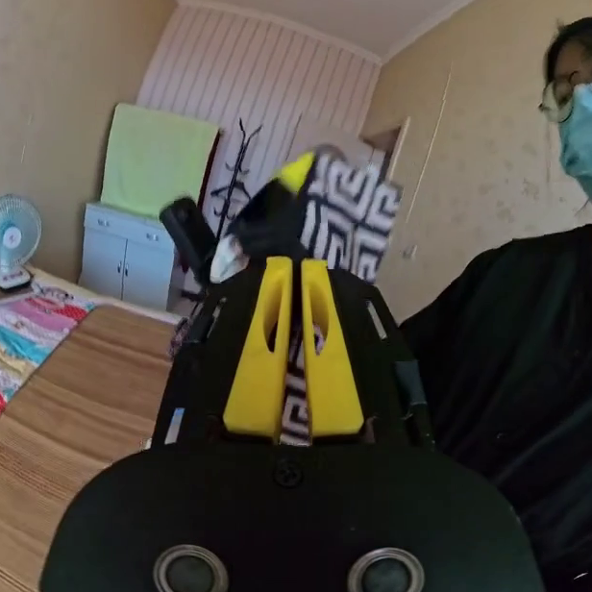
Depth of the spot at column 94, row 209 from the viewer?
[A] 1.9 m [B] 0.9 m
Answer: A
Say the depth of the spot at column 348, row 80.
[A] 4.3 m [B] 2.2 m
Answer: B
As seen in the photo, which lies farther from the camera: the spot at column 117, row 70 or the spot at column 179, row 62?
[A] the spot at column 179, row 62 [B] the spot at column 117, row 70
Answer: A
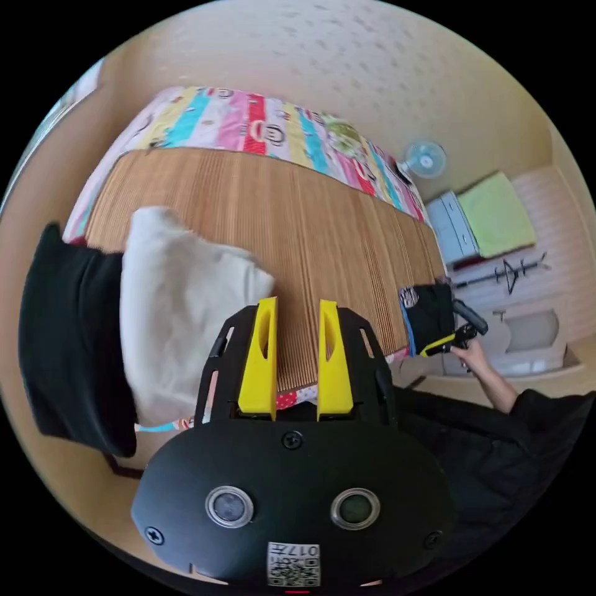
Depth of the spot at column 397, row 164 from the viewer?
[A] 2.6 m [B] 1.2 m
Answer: B
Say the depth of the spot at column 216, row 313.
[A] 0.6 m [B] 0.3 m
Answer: B
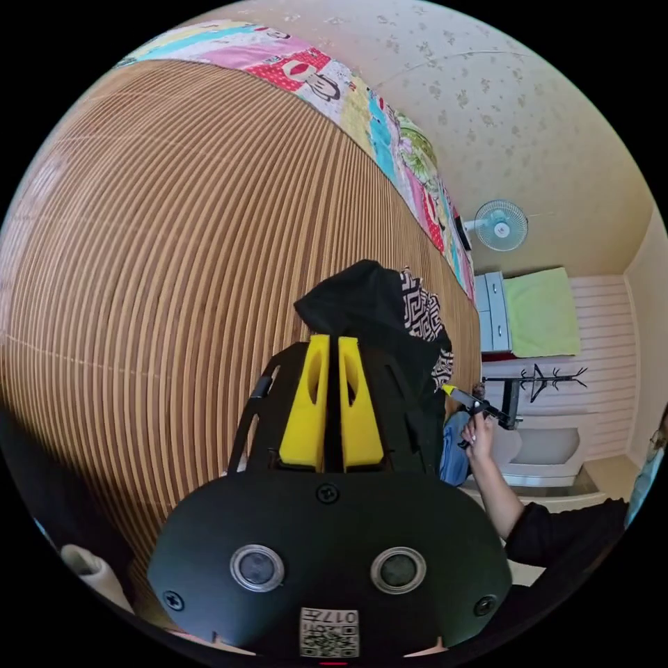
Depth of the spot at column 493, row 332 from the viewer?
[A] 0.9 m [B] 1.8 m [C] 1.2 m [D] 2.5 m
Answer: B
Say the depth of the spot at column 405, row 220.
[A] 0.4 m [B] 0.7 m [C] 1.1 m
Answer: A
